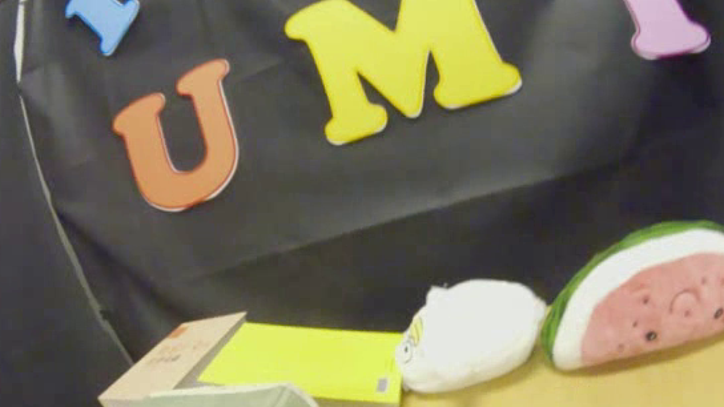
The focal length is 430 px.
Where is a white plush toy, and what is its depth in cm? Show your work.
Pixel: (474, 333)
Edge pixels: (397, 347), (541, 322)
Span in pixels = √((541 - 397)² + (347 - 322)²) = 146 px
True span ≈ 17.4 cm
Distance from the camera = focal length × true span / span in pixels = 430 × 17.4 / 146 = 51.2 cm
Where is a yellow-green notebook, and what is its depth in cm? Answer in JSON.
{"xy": [313, 363], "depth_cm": 51.9}
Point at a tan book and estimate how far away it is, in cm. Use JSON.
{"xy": [172, 363], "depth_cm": 51.8}
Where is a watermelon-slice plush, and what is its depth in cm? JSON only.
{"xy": [667, 293], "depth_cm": 40.9}
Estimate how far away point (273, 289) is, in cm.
80.2
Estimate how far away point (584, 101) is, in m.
0.61
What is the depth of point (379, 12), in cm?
59.7
